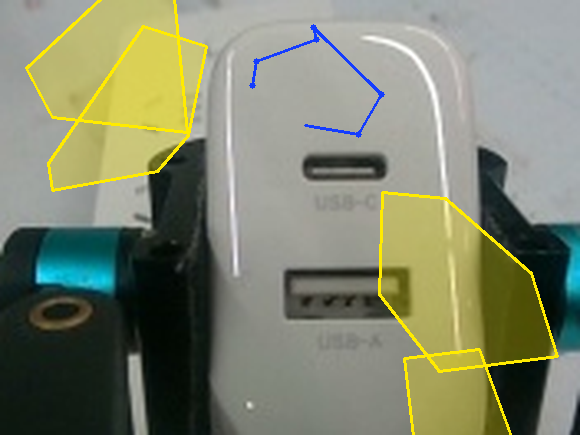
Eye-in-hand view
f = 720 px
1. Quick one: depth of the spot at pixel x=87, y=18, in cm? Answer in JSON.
{"answer_cm": 35.8}
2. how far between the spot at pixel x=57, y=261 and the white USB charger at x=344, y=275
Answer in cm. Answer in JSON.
{"answer_cm": 3.6}
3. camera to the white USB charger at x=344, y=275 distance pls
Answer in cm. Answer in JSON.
{"answer_cm": 9.1}
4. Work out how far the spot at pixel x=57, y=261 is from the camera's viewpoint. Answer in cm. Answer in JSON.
{"answer_cm": 8.9}
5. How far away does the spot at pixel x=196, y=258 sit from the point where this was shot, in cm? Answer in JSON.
{"answer_cm": 8.6}
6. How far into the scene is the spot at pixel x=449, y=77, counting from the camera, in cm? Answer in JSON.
{"answer_cm": 9.9}
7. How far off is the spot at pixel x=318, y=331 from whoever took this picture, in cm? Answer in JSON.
{"answer_cm": 8.9}
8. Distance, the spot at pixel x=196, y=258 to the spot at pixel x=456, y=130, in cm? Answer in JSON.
{"answer_cm": 3.9}
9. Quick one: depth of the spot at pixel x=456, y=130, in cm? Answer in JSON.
{"answer_cm": 9.6}
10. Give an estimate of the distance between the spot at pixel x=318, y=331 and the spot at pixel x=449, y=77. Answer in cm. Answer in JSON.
{"answer_cm": 3.9}
